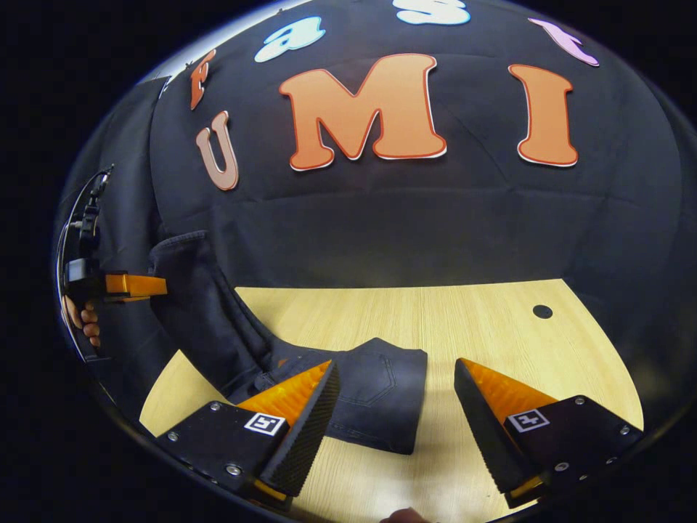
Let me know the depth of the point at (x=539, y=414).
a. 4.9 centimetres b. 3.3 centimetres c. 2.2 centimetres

a

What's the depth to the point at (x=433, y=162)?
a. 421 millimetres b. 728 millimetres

a

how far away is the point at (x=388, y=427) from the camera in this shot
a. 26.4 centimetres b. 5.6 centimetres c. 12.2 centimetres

a

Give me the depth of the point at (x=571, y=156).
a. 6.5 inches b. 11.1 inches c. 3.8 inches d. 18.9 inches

b

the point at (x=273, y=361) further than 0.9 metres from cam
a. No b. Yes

a

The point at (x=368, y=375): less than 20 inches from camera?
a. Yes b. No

a

